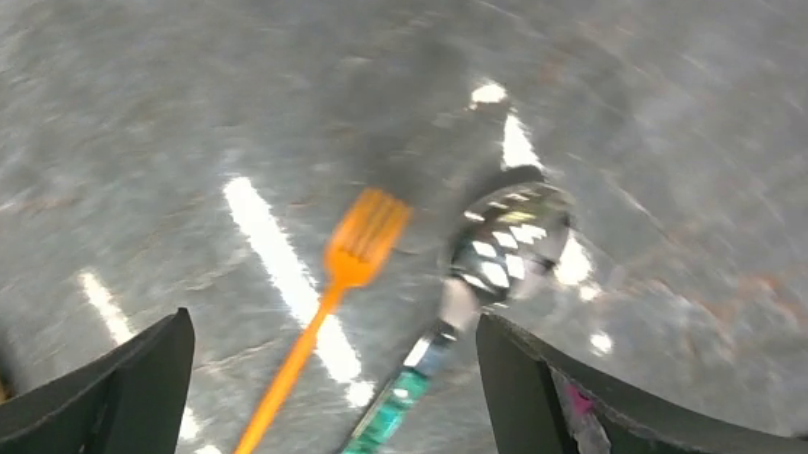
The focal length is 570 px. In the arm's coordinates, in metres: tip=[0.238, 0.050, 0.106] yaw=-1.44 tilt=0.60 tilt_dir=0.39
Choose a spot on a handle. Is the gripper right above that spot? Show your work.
Handle: at (280, 386)
Going straight down, the gripper lands at: (374, 232)
Error right in the picture ≈ -0.042 m
Error up in the picture ≈ -0.074 m
Picture right, in the arm's axes = (cos(yaw), sin(yaw)) = (cos(-1.44), sin(-1.44)) = (0.130, -0.991)
Picture up, in the arm's axes = (-sin(yaw), cos(yaw)) = (0.991, 0.130)
Move = error right × picture right + error up × picture up = -0.042 × (0.130, -0.991) + (-0.074) × (0.991, 0.130) = (-0.079, 0.032) m
Goal = tip + move = (0.238, 0.050) + (-0.079, 0.032) = (0.159, 0.082) m
Length of the move = √((-0.079)² + 0.032²) = 0.085 m
Lined up (within 0.02 m)? 0.085 ≥ 0.02, so no
